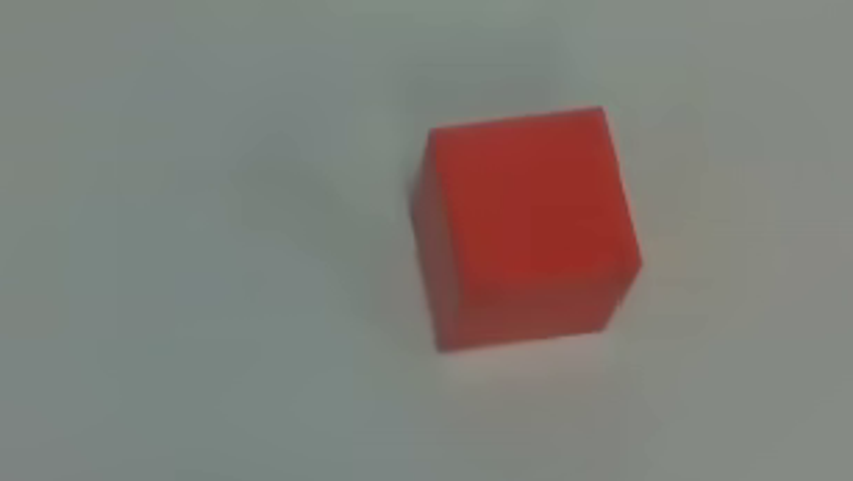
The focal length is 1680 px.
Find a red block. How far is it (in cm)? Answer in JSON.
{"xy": [523, 212], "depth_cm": 35.8}
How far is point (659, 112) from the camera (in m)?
0.420
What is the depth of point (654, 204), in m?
0.409
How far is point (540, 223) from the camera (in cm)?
35.7
